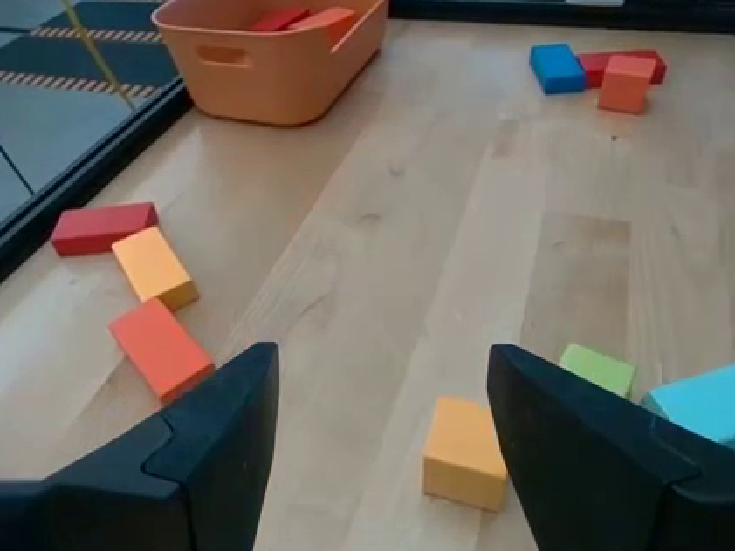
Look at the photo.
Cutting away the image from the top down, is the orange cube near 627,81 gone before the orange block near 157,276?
yes
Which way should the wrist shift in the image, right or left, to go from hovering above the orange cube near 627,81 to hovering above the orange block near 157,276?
left
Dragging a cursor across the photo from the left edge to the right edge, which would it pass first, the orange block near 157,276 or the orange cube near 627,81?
the orange block
